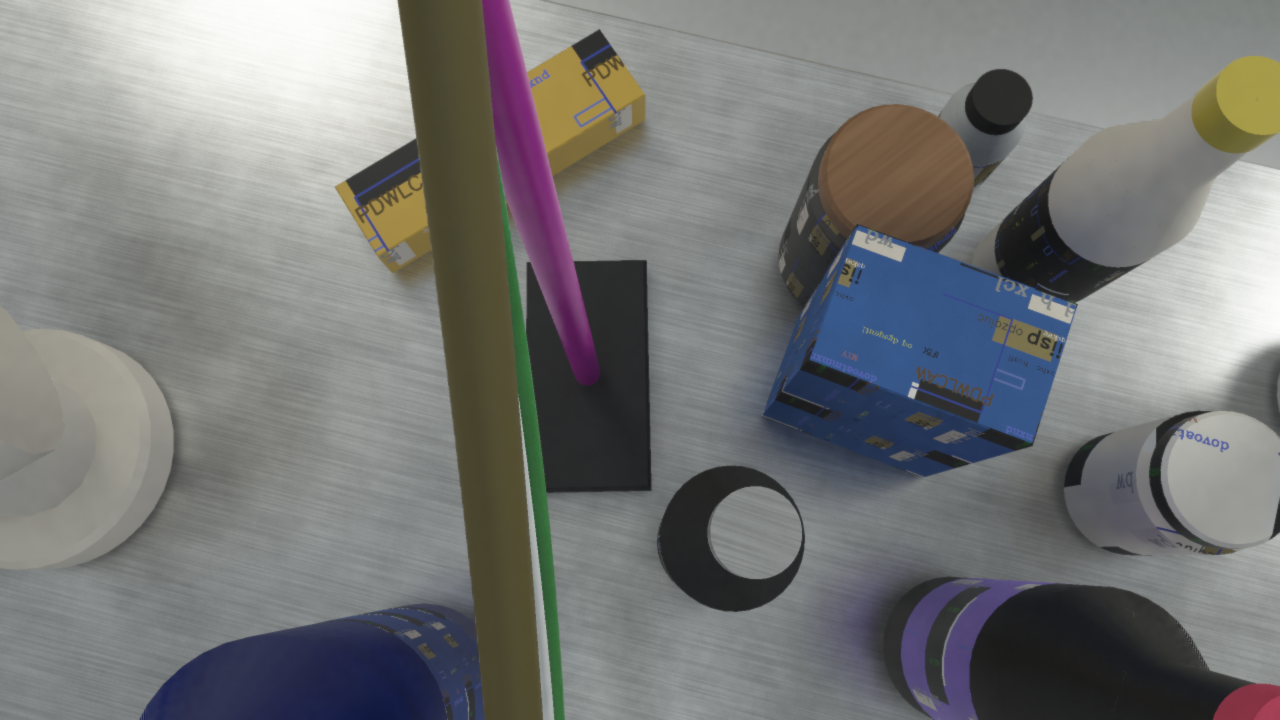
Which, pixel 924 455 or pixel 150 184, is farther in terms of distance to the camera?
pixel 150 184

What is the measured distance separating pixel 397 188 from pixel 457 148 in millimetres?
420

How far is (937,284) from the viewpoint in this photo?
16.53 inches

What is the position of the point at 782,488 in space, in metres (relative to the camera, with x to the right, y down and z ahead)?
(0.059, 0.053, 0.430)

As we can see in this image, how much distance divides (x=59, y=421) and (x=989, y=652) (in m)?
0.411

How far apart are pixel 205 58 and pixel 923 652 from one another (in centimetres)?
52.3

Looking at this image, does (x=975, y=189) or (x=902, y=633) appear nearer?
(x=902, y=633)

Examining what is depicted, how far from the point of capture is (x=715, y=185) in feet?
1.979

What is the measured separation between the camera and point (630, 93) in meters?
0.577

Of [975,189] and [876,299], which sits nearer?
[876,299]

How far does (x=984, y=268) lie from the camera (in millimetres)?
571

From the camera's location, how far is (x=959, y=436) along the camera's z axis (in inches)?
17.34

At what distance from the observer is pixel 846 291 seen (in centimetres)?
42.0

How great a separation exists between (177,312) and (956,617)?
1.470ft

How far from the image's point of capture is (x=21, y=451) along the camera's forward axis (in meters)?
0.425

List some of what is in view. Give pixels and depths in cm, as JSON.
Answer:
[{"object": "jar", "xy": [877, 189], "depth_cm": 45.7}]

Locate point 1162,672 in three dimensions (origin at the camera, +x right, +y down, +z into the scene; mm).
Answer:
(159, 95, 315)

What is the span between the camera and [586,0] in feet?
4.732
